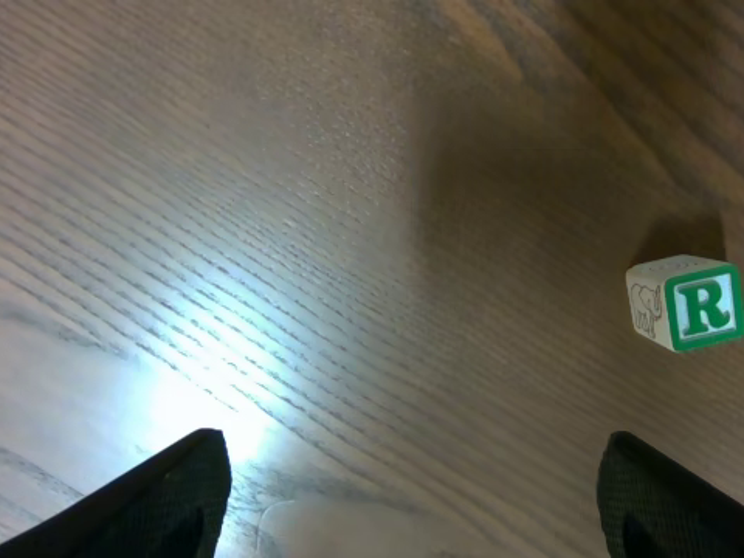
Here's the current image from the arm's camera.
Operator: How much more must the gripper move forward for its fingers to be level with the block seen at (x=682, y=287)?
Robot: The fingertips would come level with the block seen at (x=682, y=287) after a forward move of 3.8 inches.
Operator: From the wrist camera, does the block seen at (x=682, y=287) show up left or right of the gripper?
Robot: With the gripper as reference, the block seen at (x=682, y=287) sits to the right.
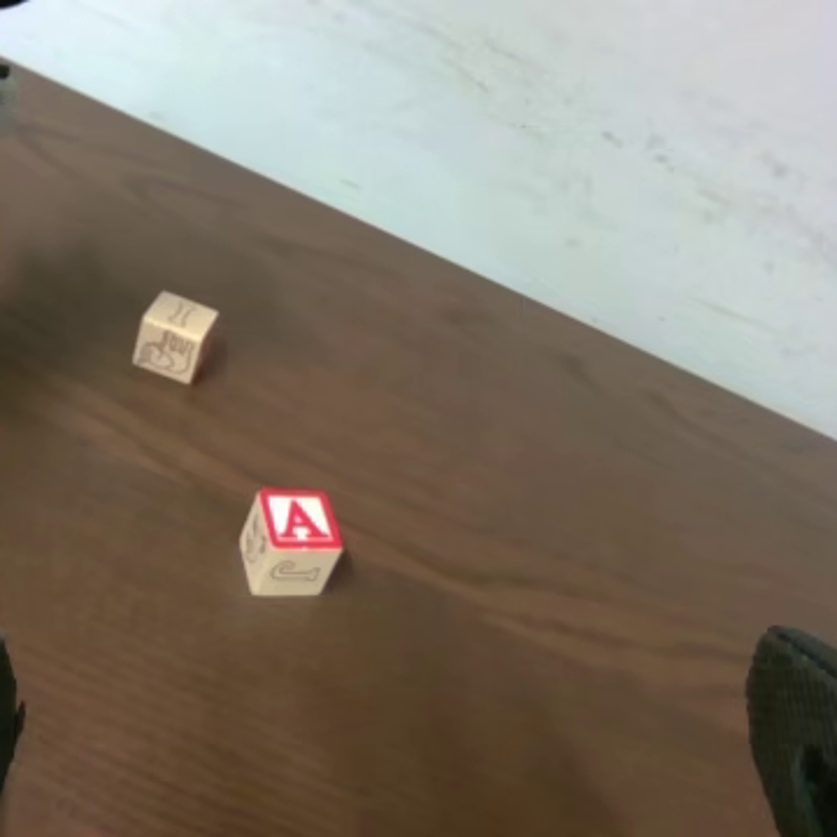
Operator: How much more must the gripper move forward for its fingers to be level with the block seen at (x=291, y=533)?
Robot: The fingertips would come level with the block seen at (x=291, y=533) after a forward move of 6.7 inches.
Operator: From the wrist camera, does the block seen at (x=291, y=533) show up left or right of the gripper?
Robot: With the gripper as reference, the block seen at (x=291, y=533) sits to the left.
